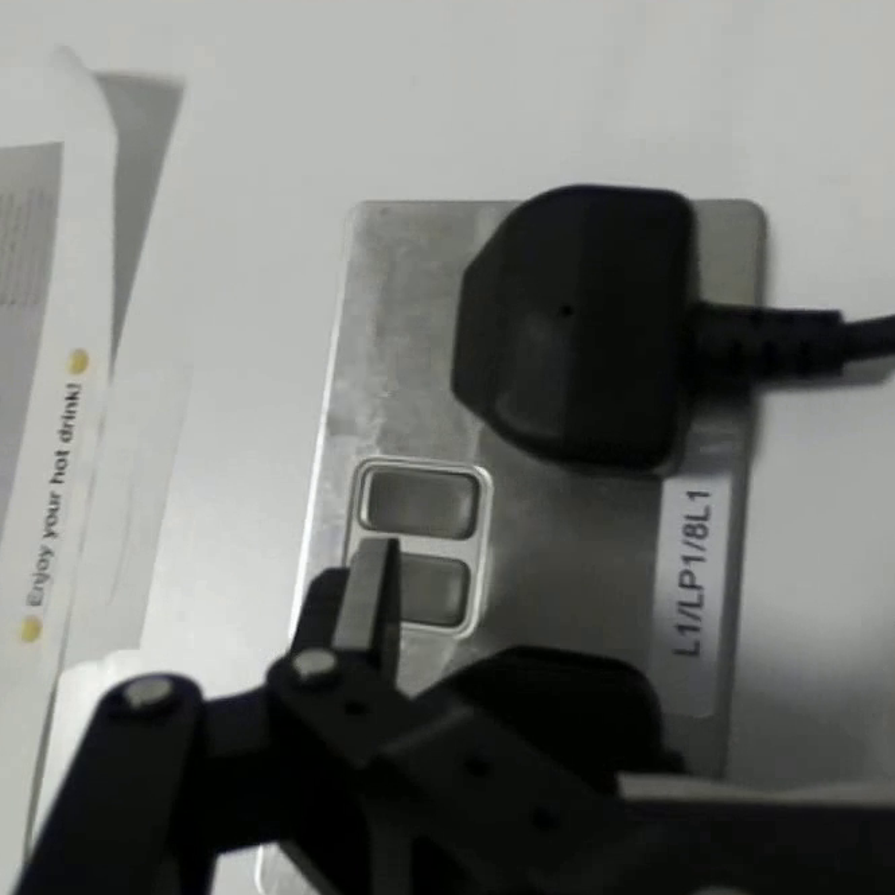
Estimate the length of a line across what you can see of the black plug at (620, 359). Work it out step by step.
Physical size ~ 4.3 cm
Edges: (547, 457), (695, 262)
Apparent size = sqrt((695 - 547)**2 + (457 - 262)**2) = 245 px
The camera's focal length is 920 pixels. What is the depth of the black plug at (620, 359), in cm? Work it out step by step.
Depth = focal length * physical size / apparent size = 920 * 4.3 / 245 = 16.1 cm
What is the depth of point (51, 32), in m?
0.240
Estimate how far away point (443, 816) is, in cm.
8.6
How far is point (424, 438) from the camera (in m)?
0.193
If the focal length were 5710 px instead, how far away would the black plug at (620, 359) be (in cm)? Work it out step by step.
Depth = focal length * physical size / apparent size = 5710 * 4.3 / 245 = 100.2 cm
